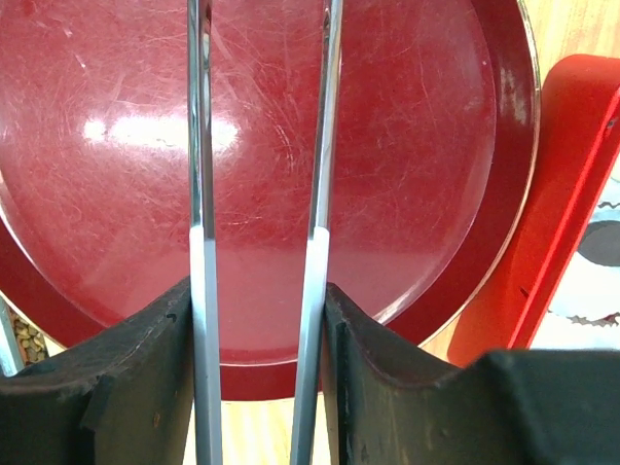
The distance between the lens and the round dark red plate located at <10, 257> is 24.6 centimetres.
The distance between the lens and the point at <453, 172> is 24.2 centimetres.
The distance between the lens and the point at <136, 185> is 23.9 centimetres.
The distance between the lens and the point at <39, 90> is 21.6 centimetres.
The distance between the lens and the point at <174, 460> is 11.2 centimetres.
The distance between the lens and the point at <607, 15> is 21.5 centimetres.
